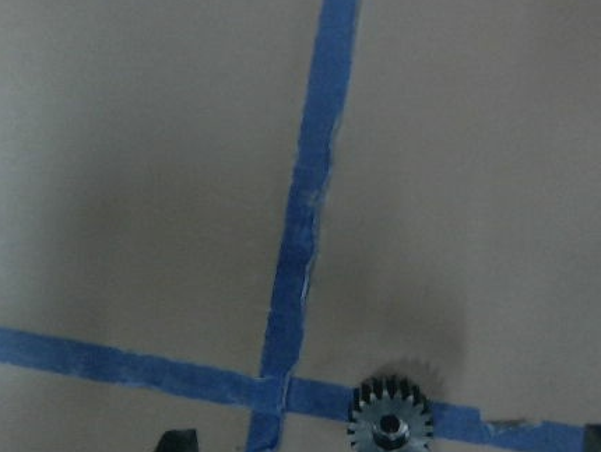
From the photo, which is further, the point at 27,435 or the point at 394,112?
the point at 27,435

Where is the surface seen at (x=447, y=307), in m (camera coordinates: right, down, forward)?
(0.038, 0.021, 0.168)

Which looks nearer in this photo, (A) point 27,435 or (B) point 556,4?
(B) point 556,4

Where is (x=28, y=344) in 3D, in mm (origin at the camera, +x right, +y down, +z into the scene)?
(-72, 32, 178)

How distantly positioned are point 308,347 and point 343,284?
1.9 centimetres

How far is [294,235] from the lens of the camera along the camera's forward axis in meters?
0.168

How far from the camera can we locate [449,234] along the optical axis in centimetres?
16.4

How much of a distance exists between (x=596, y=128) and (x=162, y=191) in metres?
0.111

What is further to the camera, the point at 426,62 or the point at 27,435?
the point at 27,435

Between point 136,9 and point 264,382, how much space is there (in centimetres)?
10.1

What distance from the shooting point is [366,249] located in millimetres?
167

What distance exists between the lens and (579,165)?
15.9cm

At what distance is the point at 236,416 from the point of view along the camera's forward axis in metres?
0.177

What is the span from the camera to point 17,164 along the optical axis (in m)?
0.171

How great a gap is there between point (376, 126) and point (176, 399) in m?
0.090

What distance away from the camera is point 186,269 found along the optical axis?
0.172 m

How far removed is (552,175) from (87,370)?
0.132 metres

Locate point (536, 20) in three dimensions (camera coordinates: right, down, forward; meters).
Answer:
(0.057, -0.050, 0.154)

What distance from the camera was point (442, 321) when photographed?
0.552ft

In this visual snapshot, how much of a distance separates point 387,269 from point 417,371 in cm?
2.9

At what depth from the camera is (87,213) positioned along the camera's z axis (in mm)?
171
